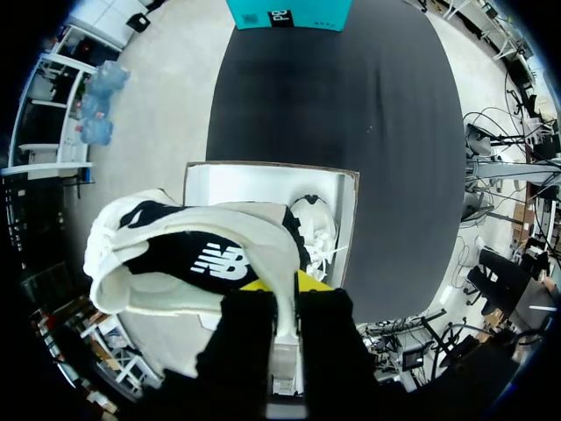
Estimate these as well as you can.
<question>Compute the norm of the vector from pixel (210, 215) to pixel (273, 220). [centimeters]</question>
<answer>Approximately 5.0 cm.</answer>
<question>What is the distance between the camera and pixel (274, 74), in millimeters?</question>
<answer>Close to 342 mm.</answer>
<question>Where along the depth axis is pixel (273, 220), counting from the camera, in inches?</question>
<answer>Somewhere near 5.7 in.</answer>
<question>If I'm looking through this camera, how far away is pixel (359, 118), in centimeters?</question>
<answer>That's 34.6 cm.</answer>
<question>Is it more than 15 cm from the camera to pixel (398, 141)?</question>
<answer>yes</answer>
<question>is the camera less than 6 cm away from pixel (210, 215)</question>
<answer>no</answer>
